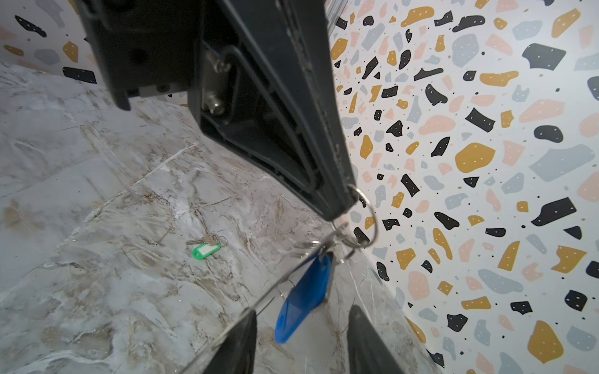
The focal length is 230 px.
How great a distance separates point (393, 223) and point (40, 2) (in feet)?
2.933

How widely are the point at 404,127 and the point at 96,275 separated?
0.645 m

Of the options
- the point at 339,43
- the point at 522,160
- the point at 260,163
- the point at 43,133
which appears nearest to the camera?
the point at 260,163

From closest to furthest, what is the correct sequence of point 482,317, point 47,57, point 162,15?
point 162,15, point 482,317, point 47,57

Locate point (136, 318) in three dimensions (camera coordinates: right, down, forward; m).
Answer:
(-0.200, 0.151, 0.277)

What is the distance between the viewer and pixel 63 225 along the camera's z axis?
30.6 centimetres

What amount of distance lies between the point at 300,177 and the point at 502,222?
522mm

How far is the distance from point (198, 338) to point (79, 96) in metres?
0.524

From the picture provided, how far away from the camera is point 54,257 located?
27.8 cm

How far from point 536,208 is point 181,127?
76.7 centimetres

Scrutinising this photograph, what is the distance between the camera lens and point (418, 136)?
0.546m

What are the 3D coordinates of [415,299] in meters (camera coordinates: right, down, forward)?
(0.280, 0.254, 0.537)

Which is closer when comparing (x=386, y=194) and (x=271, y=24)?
(x=271, y=24)

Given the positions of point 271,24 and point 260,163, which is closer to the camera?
point 271,24

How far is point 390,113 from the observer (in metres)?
0.598

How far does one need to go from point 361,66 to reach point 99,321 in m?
0.750

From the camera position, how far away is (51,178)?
338 mm

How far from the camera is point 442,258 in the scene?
19.75 inches

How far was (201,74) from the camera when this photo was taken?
0.089 metres

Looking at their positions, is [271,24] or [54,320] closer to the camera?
[271,24]

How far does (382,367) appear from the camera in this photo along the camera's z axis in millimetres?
62

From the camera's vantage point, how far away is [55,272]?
26.9cm

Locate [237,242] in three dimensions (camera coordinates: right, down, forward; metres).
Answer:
(-0.118, 0.098, 0.427)
